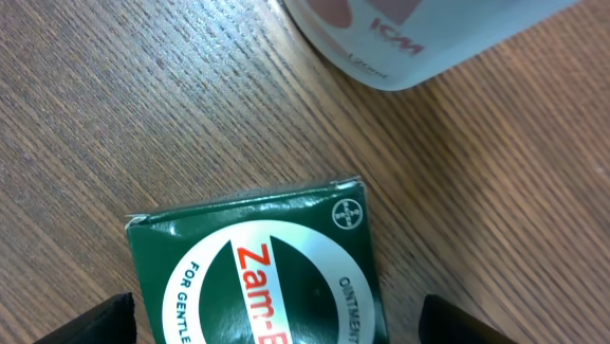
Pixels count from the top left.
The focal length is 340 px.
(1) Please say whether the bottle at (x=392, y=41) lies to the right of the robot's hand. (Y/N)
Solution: Y
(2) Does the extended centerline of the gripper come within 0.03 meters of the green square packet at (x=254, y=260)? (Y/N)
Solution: Y
